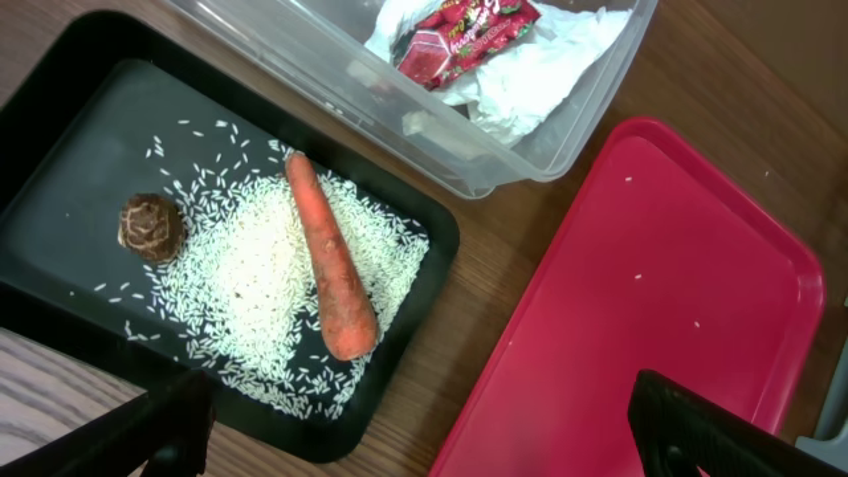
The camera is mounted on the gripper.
### How far left or right of the fingertips is the tissue at (530, 80)? Answer in metres.
0.076 metres to the right

### Horizontal and vertical move so the jaws point at the black tray at (80, 147)? Answer in metres.
0.221 metres to the left, 0.005 metres up

### Side of the carrot at (333, 266) with respect to the end effector: left or right?
left

### Give the straight-line distance between the rice at (253, 284) and the tool tip. Answer in metres.
0.232 metres

### Depth to the tissue at (530, 80), please. Answer in metres.
0.306 metres

### Gripper vs the tissue at (530, 80) in the camera picture: move up or move down to point straight at it?
up

### tcp to the black tray at (80, 147) along the approach axis, how far
Answer in metres.
0.200 metres

